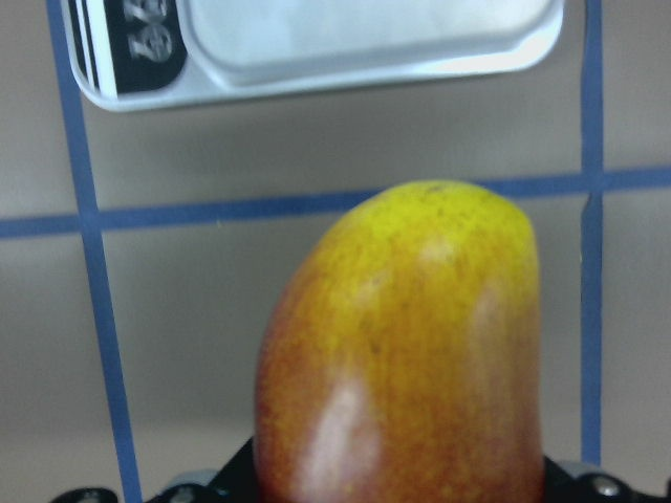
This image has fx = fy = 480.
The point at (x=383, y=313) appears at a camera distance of thirteen centimetres.
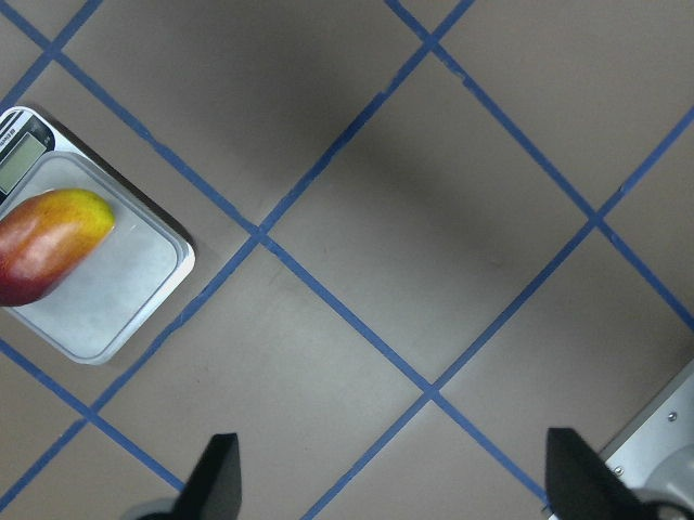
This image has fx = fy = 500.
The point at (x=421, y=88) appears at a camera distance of forty-seven centimetres.
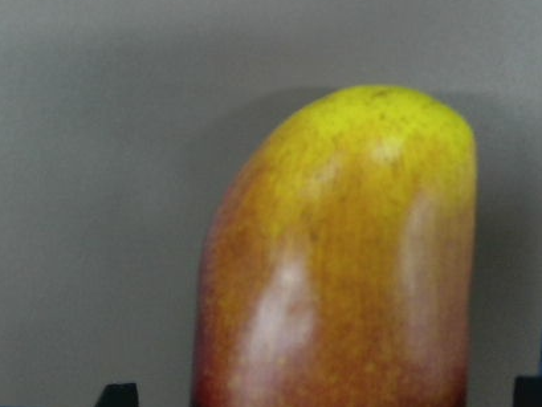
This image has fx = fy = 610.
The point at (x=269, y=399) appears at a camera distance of eleven centimetres.
